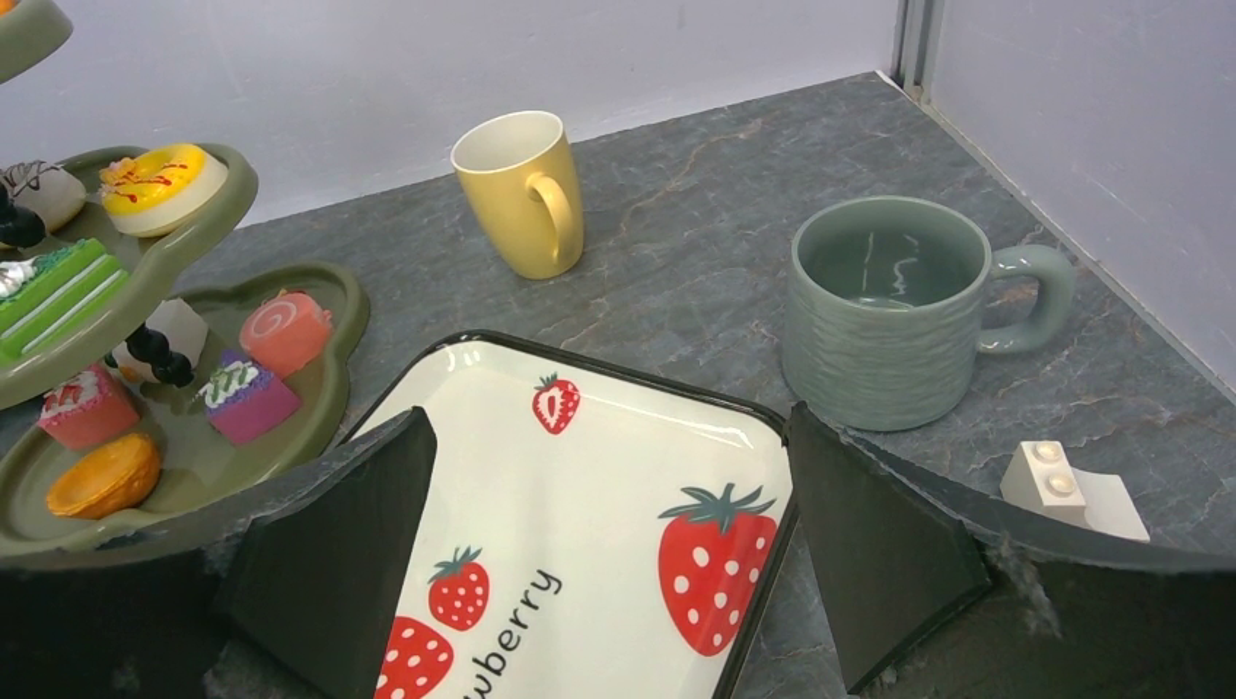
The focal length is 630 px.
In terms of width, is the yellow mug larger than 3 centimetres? Yes.
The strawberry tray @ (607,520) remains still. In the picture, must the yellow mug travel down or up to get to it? Down.
